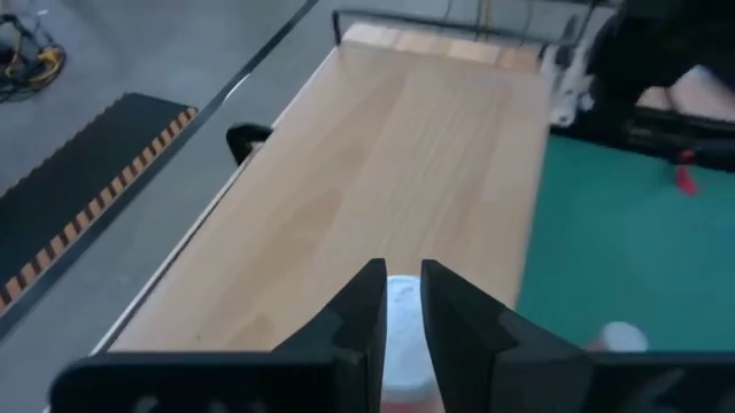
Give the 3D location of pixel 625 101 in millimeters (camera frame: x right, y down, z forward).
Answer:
(285, -122, 413)

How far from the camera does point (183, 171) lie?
5.360 feet

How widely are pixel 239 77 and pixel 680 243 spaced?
6.850 ft

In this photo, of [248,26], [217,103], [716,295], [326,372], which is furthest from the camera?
[248,26]

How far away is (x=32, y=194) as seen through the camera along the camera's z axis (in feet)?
5.276

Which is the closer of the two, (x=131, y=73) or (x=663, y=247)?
(x=663, y=247)

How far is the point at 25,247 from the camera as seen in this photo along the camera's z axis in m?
1.446

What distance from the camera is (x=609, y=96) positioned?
41.5 centimetres

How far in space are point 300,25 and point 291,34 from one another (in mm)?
111

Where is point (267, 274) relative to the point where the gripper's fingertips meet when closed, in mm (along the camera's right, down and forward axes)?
(-72, 19, 110)

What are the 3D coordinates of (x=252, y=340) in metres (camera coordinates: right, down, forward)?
(-0.064, 0.070, 0.198)

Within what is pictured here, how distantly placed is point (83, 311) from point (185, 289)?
4.652 ft

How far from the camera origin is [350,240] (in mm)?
230

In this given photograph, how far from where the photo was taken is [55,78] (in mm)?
2156

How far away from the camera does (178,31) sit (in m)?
2.374

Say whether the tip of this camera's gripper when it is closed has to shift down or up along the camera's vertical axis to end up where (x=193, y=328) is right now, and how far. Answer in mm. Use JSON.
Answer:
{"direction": "down", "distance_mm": 46}

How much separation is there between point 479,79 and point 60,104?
250.0cm

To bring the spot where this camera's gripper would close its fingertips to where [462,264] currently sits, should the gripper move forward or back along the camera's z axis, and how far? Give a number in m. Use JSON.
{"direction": "forward", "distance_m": 0.104}

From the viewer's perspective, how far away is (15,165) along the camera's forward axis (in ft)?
5.719

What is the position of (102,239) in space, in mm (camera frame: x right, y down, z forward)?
(-1055, 114, 1449)

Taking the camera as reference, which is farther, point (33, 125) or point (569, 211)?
point (33, 125)

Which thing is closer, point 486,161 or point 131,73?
point 486,161

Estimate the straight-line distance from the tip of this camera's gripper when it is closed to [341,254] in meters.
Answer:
0.119

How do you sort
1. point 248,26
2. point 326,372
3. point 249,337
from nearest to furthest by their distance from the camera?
1. point 326,372
2. point 249,337
3. point 248,26

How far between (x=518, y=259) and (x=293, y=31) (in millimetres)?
2408

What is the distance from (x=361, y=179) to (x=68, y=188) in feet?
6.226

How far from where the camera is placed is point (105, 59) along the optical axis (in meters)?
2.242
